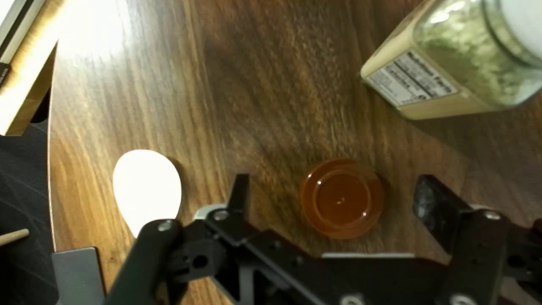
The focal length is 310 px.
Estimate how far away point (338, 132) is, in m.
0.177
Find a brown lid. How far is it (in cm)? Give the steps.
Pixel: (341, 195)
Endpoints: (304, 180), (378, 217)
Span in the image = sqrt((378 - 304)^2 + (217 - 180)^2) = 83 px
Real span: about 4.4 cm
Depth = focal length * real span / span in the image = 310 * 4.4 / 83 = 16.4 cm
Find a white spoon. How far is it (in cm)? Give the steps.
Pixel: (147, 191)
Endpoints: (116, 202), (177, 171)
Span in the image = sqrt((177 - 116)^2 + (202 - 171)^2) = 68 px
Real span: about 3.8 cm
Depth = focal length * real span / span in the image = 310 * 3.8 / 68 = 17.3 cm
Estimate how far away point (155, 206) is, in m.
0.173
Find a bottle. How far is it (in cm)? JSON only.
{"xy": [454, 66], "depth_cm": 10.0}
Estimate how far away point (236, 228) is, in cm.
10.7
